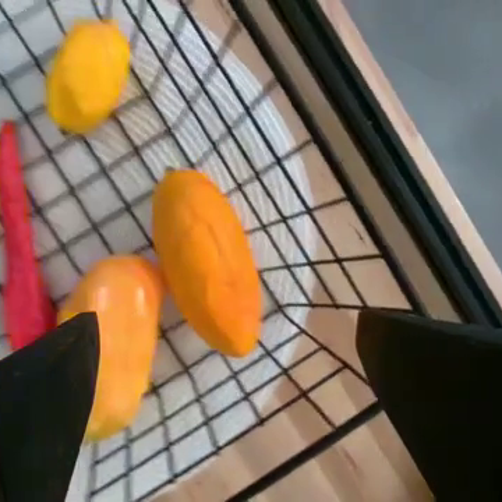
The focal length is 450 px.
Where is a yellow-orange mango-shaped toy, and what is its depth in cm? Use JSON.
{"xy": [202, 248], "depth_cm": 25.1}
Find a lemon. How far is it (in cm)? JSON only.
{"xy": [91, 64], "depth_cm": 25.9}
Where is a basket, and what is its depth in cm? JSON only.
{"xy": [197, 120], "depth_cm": 31.1}
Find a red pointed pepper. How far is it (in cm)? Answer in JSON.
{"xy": [29, 313], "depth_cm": 28.1}
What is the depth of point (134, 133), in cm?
30.9
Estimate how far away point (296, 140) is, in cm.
31.7
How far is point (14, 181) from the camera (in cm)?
28.8
